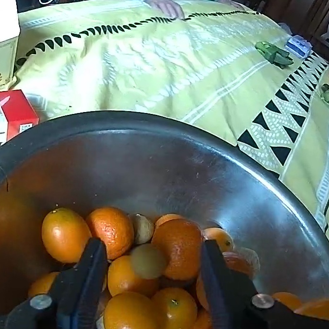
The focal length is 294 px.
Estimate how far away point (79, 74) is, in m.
0.355
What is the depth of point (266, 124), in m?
0.471
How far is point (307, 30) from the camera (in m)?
1.667
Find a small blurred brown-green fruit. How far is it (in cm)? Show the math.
Location: (149, 261)
Edge pixels: (129, 261), (166, 261)
Apparent size = 166 − 129 = 37 px
Real size ≈ 2.0 cm
Distance from the camera = focal length × real size ÷ apparent size = 294 × 2.0 ÷ 37 = 15.9 cm
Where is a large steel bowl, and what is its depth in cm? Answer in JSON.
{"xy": [157, 160], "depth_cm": 23.7}
